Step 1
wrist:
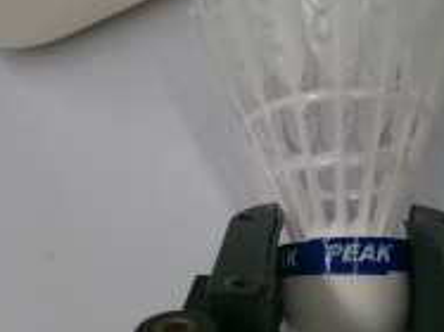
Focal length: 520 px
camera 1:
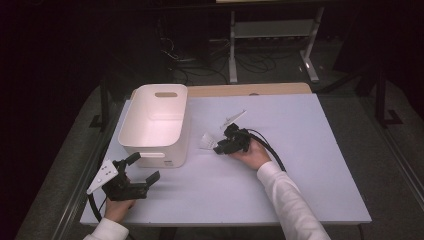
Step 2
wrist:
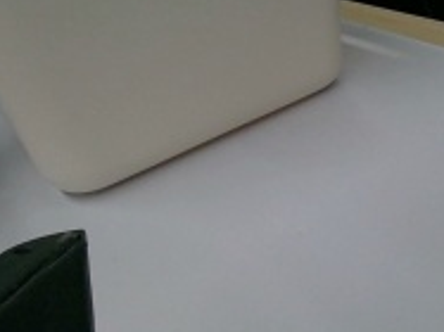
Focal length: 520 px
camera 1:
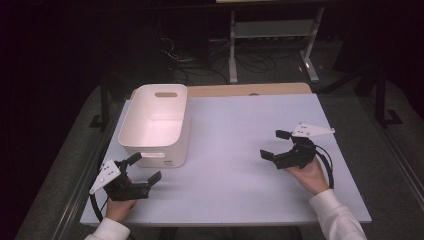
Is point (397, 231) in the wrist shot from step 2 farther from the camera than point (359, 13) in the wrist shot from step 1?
yep
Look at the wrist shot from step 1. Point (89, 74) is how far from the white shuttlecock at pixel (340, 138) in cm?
10.8
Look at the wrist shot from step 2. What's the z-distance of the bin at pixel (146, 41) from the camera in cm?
31.9
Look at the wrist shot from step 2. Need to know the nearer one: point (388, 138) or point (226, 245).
point (226, 245)
